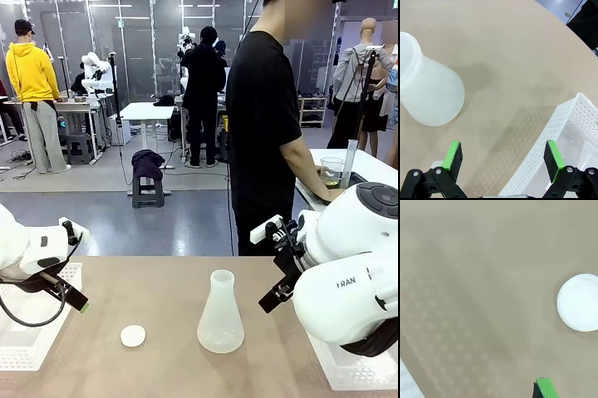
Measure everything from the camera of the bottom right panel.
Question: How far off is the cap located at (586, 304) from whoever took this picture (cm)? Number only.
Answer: 25.3

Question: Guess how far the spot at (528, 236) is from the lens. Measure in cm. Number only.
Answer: 26.8

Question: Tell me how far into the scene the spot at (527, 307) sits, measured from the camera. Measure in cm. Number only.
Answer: 25.6

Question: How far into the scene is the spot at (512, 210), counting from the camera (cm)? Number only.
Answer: 27.3

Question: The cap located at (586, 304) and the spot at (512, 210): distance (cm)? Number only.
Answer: 11.8

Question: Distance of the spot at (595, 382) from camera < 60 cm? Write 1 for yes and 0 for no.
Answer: 1

